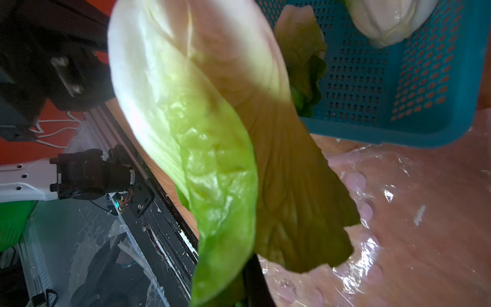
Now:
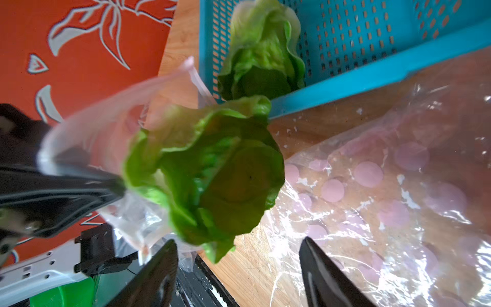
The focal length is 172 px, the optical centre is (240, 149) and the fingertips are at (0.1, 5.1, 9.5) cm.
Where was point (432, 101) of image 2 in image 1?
[379, 154]
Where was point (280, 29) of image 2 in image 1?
[314, 68]
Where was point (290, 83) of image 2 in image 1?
[304, 103]
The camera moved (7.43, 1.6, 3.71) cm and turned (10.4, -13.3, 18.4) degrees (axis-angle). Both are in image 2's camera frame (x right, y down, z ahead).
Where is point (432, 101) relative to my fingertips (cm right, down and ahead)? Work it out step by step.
Same point in image 1: (379, 154)
Lens distortion: small
Corrected for the turn = (379, 154) rotated by (-10.4, 13.3, -18.4) degrees = (459, 127)
Parallax in x = 459 − 432 = 27 px
Pixels from centre = 459 − 240 = 219 px
Depth = (focal length × move right − pixels from centre × move ahead) ÷ parallax = (172 × 7.43 − 219 × 3.71) ÷ 27 = (1277.96 − 812.49) ÷ 27 = 465.47 ÷ 27 = 17.2 cm
Right of the camera ≈ 19.3 cm
Down from the camera ≈ -4.5 cm
Offset = (right, down, depth) − fingertips = (19.3, -4.5, 17.2) − (0.1, 5.1, 9.5) = (19.2, -9.6, 7.7) cm
Between the fingers? no
